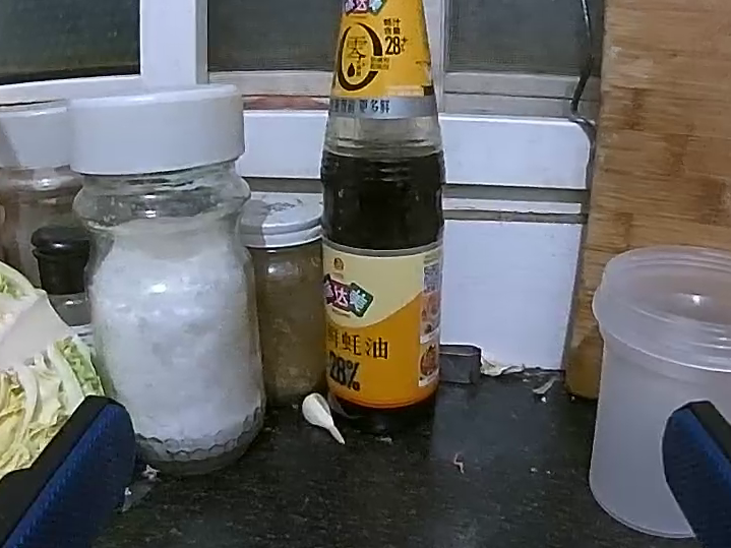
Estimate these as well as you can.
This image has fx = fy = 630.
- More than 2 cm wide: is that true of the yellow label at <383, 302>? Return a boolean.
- True
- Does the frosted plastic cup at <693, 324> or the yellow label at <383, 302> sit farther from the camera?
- The yellow label
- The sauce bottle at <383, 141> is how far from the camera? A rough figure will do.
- Approx. 27 cm
